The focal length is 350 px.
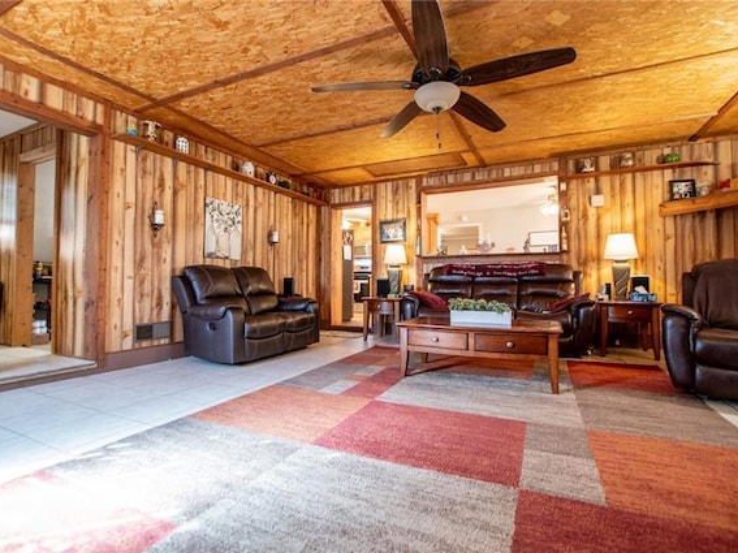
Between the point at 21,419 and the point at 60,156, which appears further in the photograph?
the point at 60,156

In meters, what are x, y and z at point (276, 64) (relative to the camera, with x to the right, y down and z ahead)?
(-0.75, -1.72, 2.88)

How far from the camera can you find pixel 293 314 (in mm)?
4290

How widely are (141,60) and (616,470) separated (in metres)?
4.05

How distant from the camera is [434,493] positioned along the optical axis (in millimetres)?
1332

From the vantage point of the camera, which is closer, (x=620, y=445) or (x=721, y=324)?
(x=620, y=445)

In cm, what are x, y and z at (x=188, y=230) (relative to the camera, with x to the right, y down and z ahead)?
(-214, -54, 423)

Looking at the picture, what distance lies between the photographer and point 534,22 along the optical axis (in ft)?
7.90

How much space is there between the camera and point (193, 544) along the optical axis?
108 cm

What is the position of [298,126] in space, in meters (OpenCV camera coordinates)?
(-0.80, -1.72, 4.08)

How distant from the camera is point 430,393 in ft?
8.43

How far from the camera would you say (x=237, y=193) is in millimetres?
4919

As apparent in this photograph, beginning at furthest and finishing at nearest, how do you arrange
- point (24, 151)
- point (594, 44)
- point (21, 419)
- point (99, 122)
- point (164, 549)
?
point (24, 151)
point (99, 122)
point (594, 44)
point (21, 419)
point (164, 549)

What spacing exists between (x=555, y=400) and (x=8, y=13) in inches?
175

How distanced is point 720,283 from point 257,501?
3562mm

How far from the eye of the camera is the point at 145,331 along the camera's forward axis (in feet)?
12.3

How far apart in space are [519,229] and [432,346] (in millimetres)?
6426

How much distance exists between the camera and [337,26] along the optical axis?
2.43 meters

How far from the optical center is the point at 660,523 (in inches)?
44.8

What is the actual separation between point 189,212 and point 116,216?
0.81 meters

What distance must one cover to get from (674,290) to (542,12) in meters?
3.93

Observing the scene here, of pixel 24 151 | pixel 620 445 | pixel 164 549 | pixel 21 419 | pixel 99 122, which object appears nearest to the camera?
pixel 164 549

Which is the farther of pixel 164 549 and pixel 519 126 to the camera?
pixel 519 126
